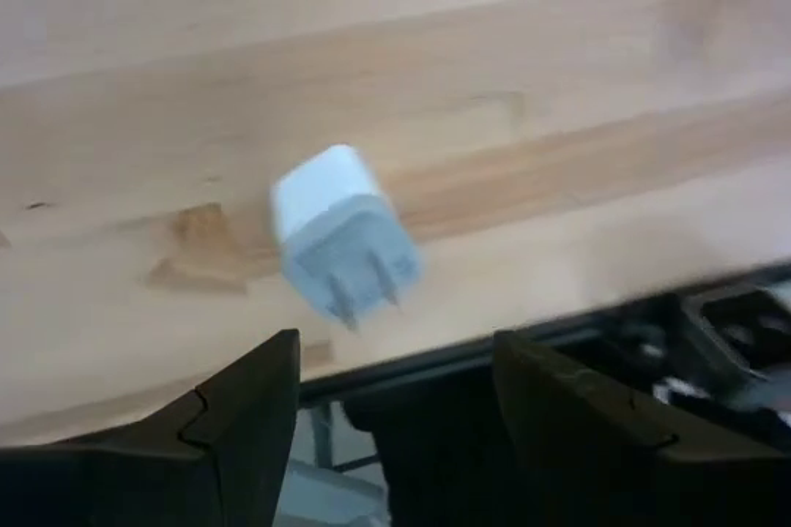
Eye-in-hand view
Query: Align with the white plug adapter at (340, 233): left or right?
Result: left
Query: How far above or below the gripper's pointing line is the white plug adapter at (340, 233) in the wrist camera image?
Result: up 2.3 centimetres
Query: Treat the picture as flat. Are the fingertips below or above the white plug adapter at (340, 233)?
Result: below
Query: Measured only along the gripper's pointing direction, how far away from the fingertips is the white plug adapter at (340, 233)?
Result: ~1.9 centimetres
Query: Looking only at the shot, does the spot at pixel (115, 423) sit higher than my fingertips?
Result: no
